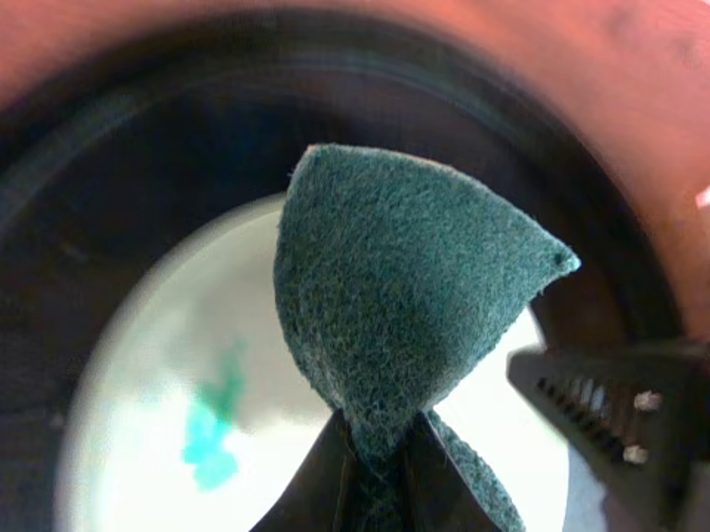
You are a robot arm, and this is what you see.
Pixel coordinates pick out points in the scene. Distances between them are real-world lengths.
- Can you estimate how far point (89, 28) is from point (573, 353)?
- ~8.9 inches
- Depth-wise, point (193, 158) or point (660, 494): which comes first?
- Point (660, 494)
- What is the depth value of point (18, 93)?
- ~6.7 inches
